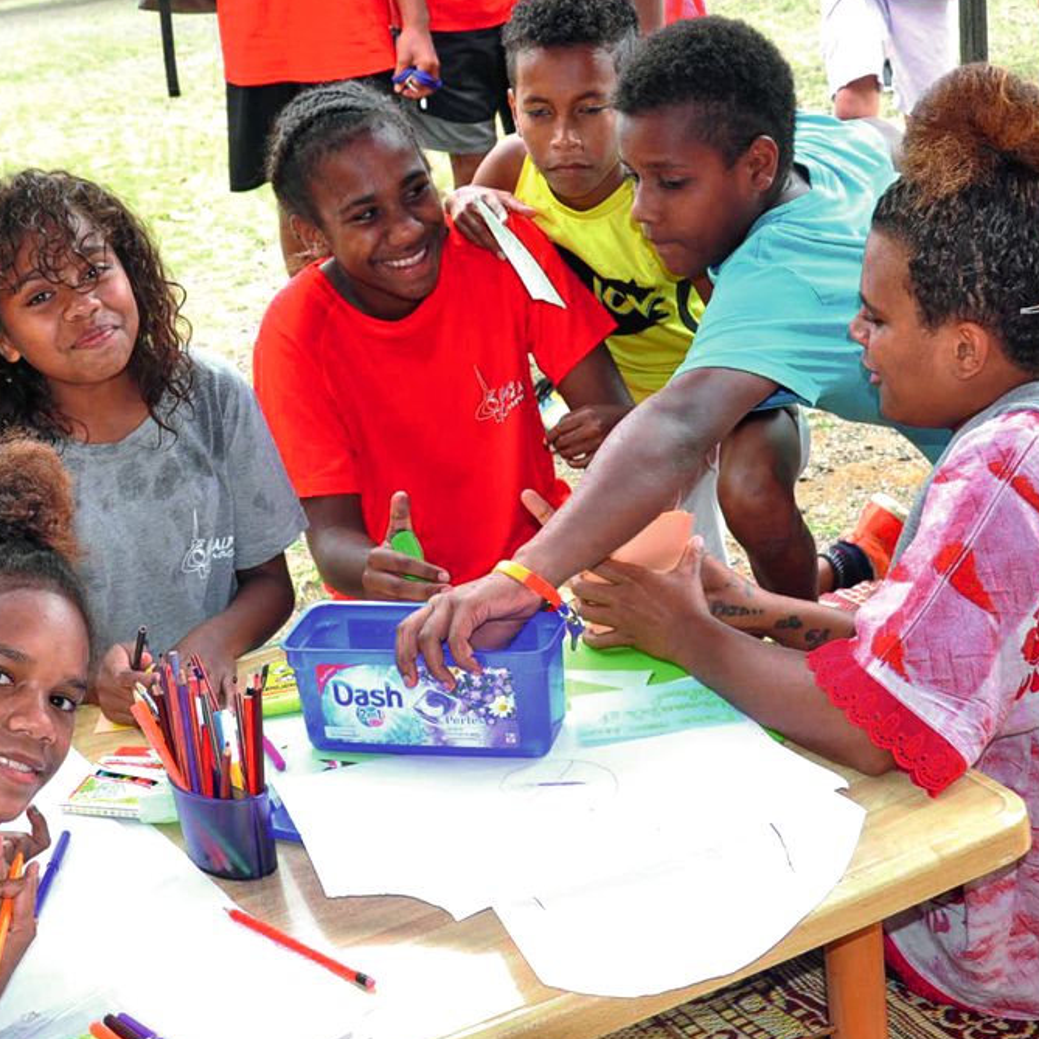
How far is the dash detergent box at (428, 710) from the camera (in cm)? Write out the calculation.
Edges: (287, 662), (565, 669)
True span across the view ≈ 29.4 cm
Span in pixels = sqrt((565 - 287)^2 + (669 - 662)^2) = 278 px
Focal length ≈ 1700 px
Distance from the camera = focal length * true span / span in pixels = 1700 * 29.4 / 278 = 179.8 cm
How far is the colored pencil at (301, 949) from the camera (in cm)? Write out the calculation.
Edges: (227, 910), (375, 988)
True span across the view ≈ 14.7 cm
Span in pixels = sqrt((375 - 227)^2 + (988 - 910)^2) = 167 px
Distance from the camera = focal length * true span / span in pixels = 1700 * 14.7 / 167 = 149.6 cm
